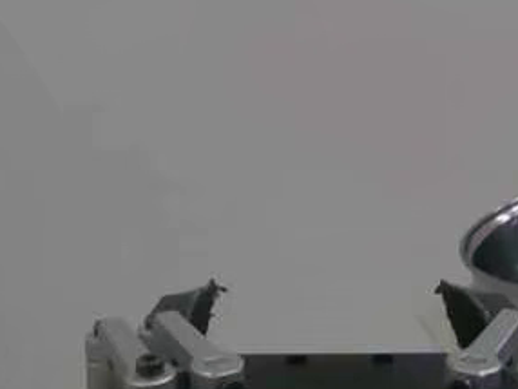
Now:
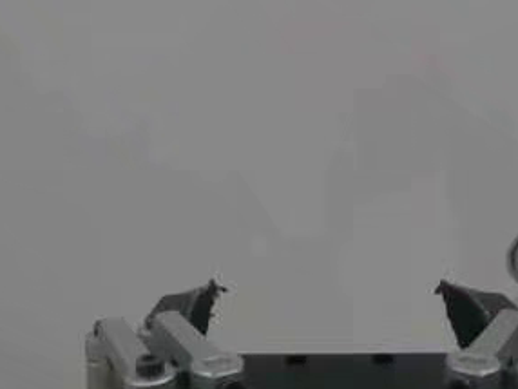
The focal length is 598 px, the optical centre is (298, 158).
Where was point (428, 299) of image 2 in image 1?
[383, 289]
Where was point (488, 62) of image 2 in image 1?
[455, 51]
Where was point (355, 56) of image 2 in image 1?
[321, 38]
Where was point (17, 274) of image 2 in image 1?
out of view
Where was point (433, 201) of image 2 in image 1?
[393, 190]
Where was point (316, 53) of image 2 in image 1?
[281, 32]
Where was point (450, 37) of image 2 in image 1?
[418, 23]
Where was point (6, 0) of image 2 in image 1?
out of view
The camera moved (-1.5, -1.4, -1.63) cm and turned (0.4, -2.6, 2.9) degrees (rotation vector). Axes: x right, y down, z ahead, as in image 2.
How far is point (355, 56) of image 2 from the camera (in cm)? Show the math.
Match in image 1: (321, 38)
Lens distortion: small
Corrected for the turn = (321, 38) rotated by (-0.4, 2.6, -2.9) degrees = (342, 40)
Shift in y = 40 − 56 = -16 px
Pixels from centre = 40 − 158 = -118 px
Depth = (focal length × move down − pixels from centre × move ahead) ÷ shift = (598 × (-1.4) − (-118) × (-1.63)) ÷ (-16) = (-837.2 − 192.34) ÷ (-16) = -1029.54 ÷ (-16) = 64.3 cm
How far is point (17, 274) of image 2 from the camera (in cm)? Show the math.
Match in image 1: out of view, so can't triangulate
Depth ≈ 64.7 cm
